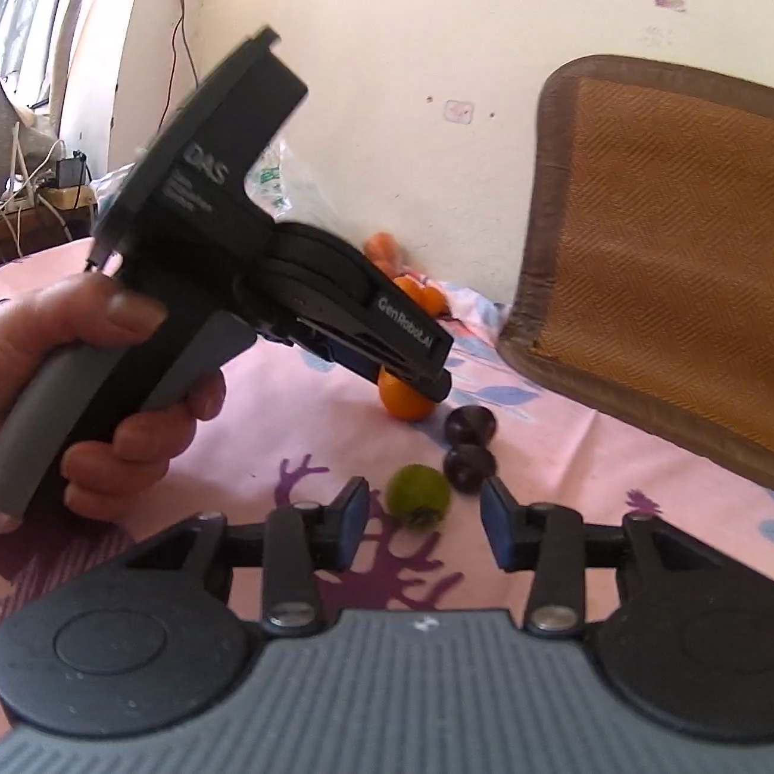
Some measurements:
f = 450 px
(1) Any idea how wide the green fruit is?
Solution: 2.7 cm, roughly.
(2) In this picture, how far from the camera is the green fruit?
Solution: Estimated at 17.2 cm.
